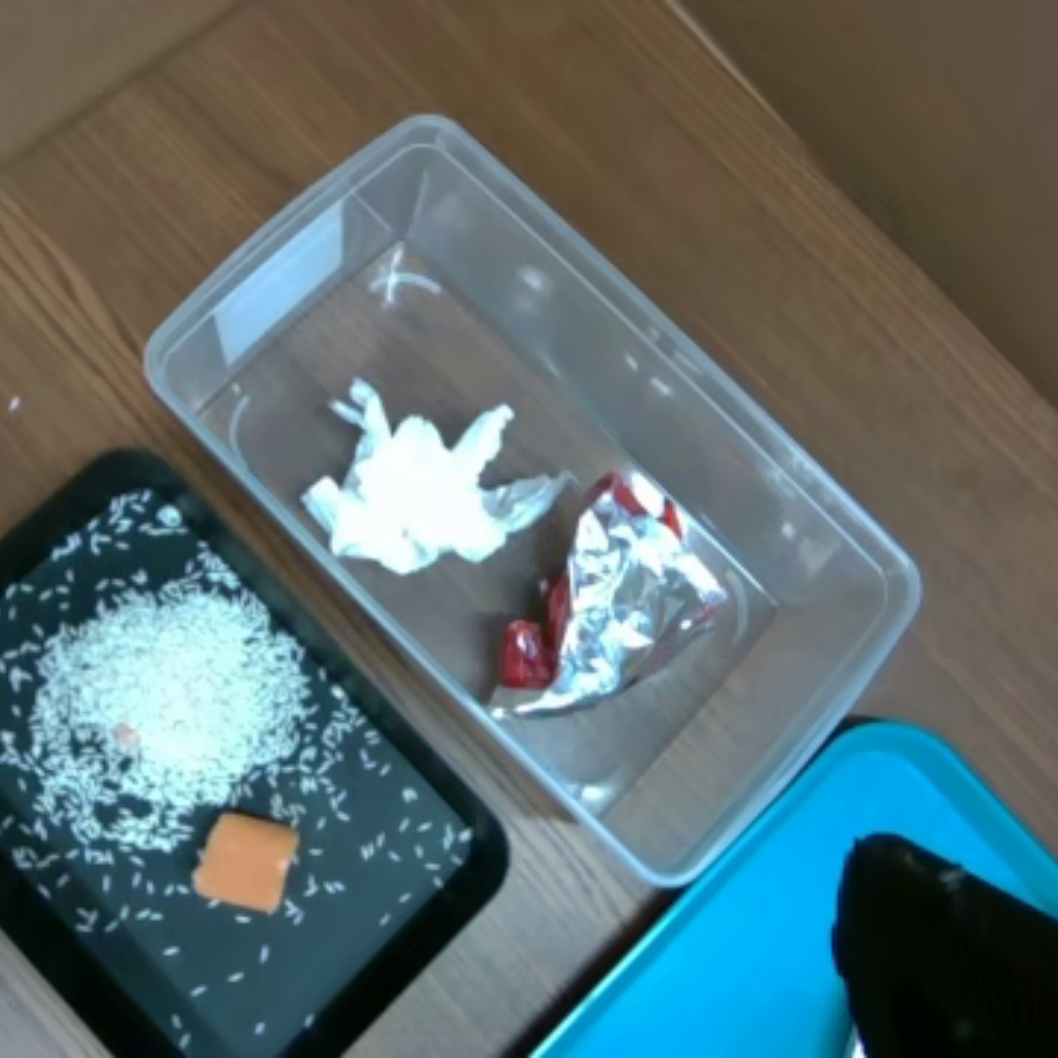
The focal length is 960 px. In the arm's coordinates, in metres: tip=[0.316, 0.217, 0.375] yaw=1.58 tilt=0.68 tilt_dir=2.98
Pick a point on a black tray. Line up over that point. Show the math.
Black tray: at (298, 971)
Where the gripper would land: (277, 760)
Offset right in the picture ≈ 0.013 m
Offset up in the picture ≈ -0.096 m
Picture right, in the arm's axes = (cos(yaw), sin(yaw)) = (cos(1.58), sin(1.58)) = (-0.009, 1.000)
Picture up, in the arm's axes = (-sin(yaw), cos(yaw)) = (-1.000, -0.009)
Move = offset right * picture right + offset up * picture up = 0.013 * (-0.009, 1.000) + (-0.096) * (-1.000, -0.009) = (0.096, 0.014) m
New position = tip + move = (0.316, 0.217) + (0.096, 0.014) = (0.412, 0.231) m
Length of the move = sqrt(0.096^2 + 0.014^2) = 0.097 m
Lined up before the move (within 0.02 m)? 0.097 >= 0.02, so no
